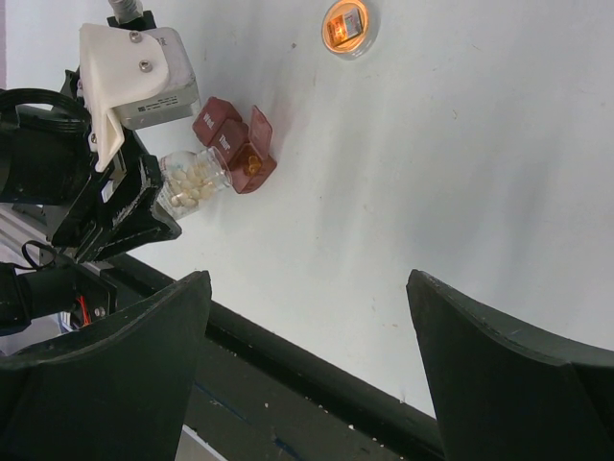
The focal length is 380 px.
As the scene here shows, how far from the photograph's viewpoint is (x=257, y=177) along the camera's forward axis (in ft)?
1.035

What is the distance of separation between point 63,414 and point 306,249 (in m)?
0.257

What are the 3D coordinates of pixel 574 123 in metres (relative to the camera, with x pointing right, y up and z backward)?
(0.147, 0.061, -0.207)

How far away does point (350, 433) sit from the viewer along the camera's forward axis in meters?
0.309

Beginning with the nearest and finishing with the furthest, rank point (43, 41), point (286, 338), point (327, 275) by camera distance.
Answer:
point (327, 275) < point (286, 338) < point (43, 41)

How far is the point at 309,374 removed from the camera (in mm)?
335

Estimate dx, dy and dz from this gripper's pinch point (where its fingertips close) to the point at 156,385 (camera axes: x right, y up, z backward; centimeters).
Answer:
(-3.9, -2.3, 5.2)

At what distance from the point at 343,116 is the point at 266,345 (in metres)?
0.222

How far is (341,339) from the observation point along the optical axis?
0.306 meters

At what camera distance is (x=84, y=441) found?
69 mm

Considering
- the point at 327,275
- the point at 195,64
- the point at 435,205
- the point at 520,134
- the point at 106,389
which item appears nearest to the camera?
the point at 106,389

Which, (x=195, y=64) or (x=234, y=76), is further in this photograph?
(x=195, y=64)

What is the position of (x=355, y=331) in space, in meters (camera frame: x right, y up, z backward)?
(0.035, -0.078, -0.297)

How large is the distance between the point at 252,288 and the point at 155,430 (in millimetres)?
258

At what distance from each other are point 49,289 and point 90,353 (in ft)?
1.694

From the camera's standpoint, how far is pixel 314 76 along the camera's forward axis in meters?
0.294

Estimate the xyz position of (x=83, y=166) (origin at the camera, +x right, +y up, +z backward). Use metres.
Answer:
(-0.127, 0.037, -0.208)

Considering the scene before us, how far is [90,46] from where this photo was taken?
17.4cm

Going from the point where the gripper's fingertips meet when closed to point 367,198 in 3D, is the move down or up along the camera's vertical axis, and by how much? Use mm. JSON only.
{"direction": "up", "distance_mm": 43}

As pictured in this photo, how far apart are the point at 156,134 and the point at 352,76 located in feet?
0.785

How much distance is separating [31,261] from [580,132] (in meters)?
0.668

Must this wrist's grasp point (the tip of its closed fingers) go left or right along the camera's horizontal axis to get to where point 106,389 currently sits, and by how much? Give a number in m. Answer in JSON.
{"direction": "left", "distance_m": 0.039}

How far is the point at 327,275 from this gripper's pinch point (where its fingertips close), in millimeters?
158

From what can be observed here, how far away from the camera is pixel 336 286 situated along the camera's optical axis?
30.3cm

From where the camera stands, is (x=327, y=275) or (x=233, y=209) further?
(x=233, y=209)

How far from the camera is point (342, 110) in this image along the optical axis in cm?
28.4

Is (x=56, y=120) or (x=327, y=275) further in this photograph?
(x=327, y=275)
